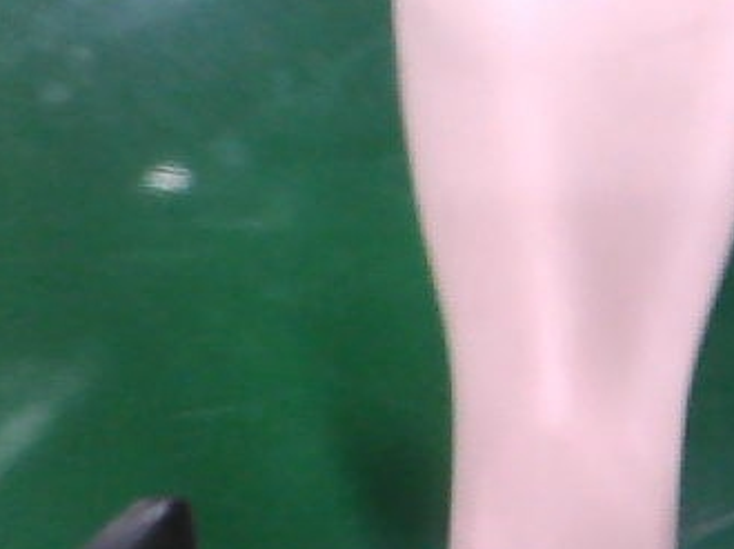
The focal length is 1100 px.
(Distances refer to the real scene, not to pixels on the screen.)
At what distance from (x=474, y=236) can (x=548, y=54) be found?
0.023 meters

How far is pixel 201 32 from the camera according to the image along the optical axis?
16.1 centimetres

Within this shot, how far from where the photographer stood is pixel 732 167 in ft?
0.391

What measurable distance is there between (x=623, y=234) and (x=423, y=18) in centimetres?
3.8

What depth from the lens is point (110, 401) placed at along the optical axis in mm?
179

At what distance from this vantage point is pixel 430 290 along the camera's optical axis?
6.60 inches

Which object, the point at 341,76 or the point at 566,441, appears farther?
the point at 341,76

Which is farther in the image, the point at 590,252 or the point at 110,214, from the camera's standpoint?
the point at 110,214

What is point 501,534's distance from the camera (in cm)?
11.6

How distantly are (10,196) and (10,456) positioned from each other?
0.043 metres

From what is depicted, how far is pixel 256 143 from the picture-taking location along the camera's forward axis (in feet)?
0.542

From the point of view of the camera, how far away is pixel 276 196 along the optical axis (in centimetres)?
16.7

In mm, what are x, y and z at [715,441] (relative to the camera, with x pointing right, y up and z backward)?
(55, -27, -170)

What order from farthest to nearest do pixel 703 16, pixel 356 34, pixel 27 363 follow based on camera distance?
pixel 27 363 → pixel 356 34 → pixel 703 16

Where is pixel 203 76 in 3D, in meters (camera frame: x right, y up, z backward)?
(-0.023, 0.029, -0.163)

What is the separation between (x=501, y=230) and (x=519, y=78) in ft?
0.054

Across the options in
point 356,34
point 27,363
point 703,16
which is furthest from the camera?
point 27,363

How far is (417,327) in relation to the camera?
0.558ft

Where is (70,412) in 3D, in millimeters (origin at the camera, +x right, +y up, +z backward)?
(-47, -22, -180)

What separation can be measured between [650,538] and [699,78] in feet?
0.159

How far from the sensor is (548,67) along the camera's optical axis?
112 mm
